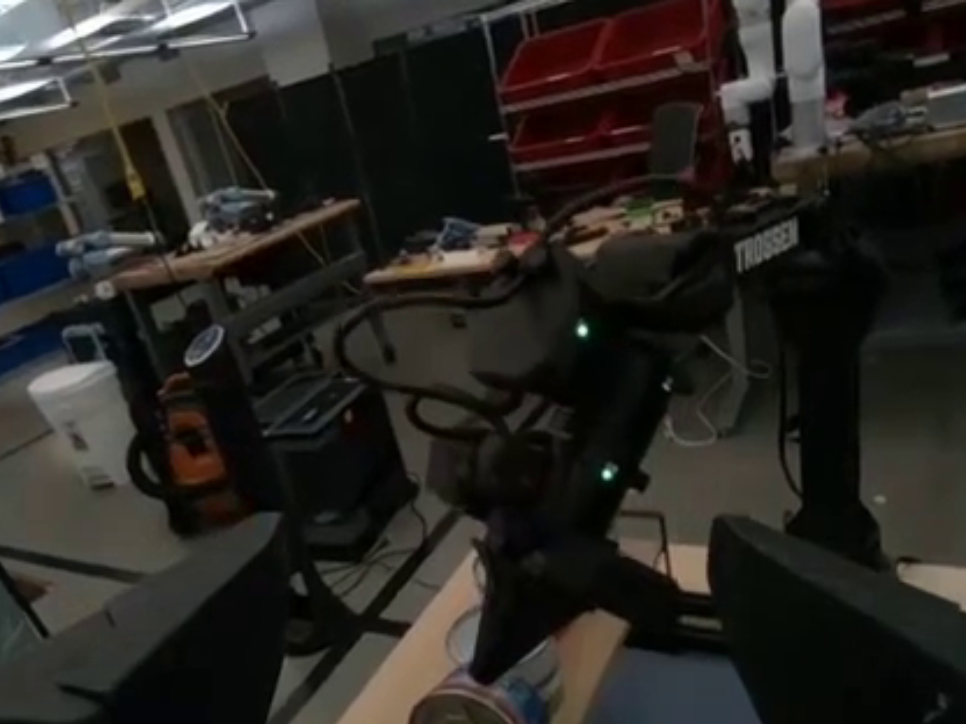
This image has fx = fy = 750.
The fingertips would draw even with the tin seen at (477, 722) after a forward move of 28.7 cm.
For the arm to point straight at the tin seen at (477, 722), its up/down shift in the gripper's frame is 28.6 cm down.
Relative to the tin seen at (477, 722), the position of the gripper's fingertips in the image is higher.
